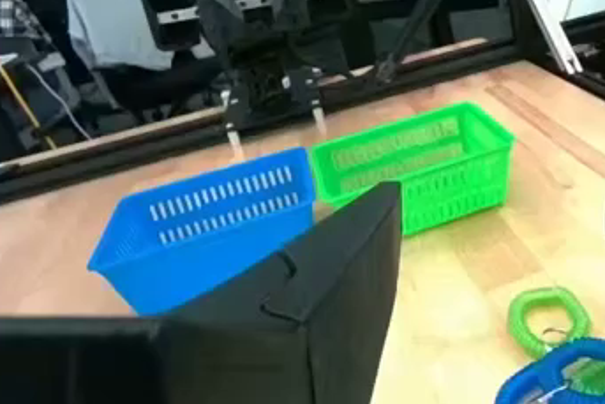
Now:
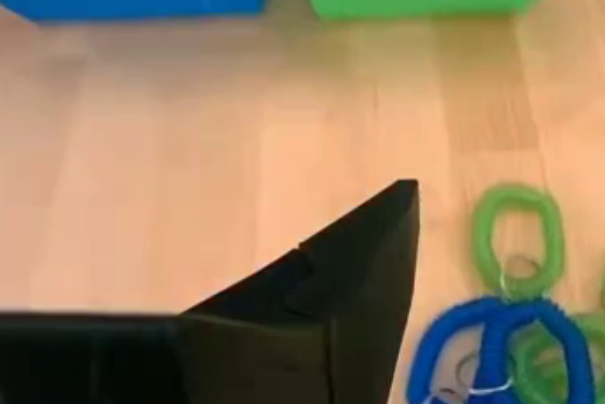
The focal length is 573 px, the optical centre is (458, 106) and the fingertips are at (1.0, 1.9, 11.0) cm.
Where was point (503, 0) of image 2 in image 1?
[483, 194]
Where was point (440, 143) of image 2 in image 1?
[469, 291]
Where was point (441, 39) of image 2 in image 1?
[450, 236]
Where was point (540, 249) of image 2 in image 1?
[567, 322]
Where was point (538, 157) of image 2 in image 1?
[544, 274]
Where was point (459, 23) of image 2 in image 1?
[460, 224]
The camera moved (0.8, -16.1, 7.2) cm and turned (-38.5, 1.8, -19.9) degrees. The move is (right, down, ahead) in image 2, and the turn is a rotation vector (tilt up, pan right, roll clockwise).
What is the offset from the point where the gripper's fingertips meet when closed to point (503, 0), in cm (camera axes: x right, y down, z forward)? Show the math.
In image 1: (483, 194)
Lens distortion: small
With the camera's turn undone = (483, 194) rotated by (38.5, -1.8, 19.9) degrees = (506, -212)
Shift in y = -212 − 0 = -212 px
Pixels from centre = -212 − 106 = -318 px
Depth = (focal length × move down − pixels from centre × move ahead) / shift = (573 × (-16.1) − (-318) × 7.2) / (-212) = (-9225.3 − (-2289.6)) / (-212) = -6935.7 / (-212) = 32.7 cm
Right of the camera = (x − centre x) × depth / focal length = (503 − 458) × 32.7 / 573 = 2.6 cm
Down from the camera = (y − centre y) × depth / focal length = (0 − 106) × 32.7 / 573 = -6.0 cm
From the fingertips = (right, down, depth) − fingertips = (2.6, -6.0, 32.7) − (1.0, 1.9, 11.0) = (1.6, -7.9, 21.7) cm
Would the fingertips close on that exact spot? no
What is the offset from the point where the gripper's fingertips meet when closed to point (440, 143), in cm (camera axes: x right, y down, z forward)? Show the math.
In image 1: (469, 291)
Lens distortion: small
With the camera's turn undone = (469, 291) rotated by (38.5, -1.8, 19.9) degrees = (456, -112)
Shift in y = -112 − 143 = -255 px
Pixels from centre = -112 − 106 = -218 px
Depth = (focal length × move down − pixels from centre × move ahead) / shift = (573 × (-16.1) − (-218) × 7.2) / (-255) = (-9225.3 − (-1569.6)) / (-255) = -7655.7 / (-255) = 30.0 cm
Right of the camera = (x − centre x) × depth / focal length = (440 − 458) × 30.0 / 573 = -0.9 cm
Down from the camera = (y − centre y) × depth / focal length = (143 − 106) × 30.0 / 573 = 1.9 cm
From the fingertips = (right, down, depth) − fingertips = (-0.9, 1.9, 30.0) − (1.0, 1.9, 11.0) = (-1.9, 0.0, 19.0) cm
Would the fingertips close on that exact spot? no
